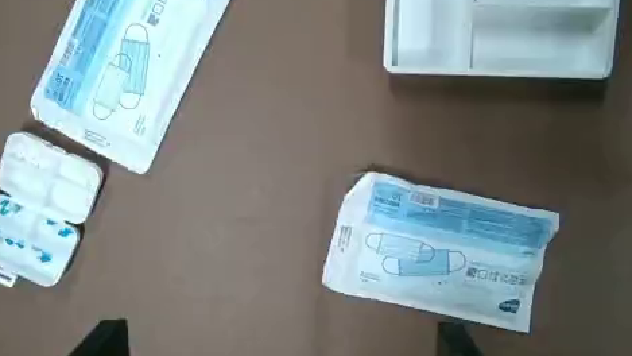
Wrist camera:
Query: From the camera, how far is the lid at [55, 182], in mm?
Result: 585 mm
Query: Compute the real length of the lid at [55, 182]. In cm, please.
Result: 11.2 cm
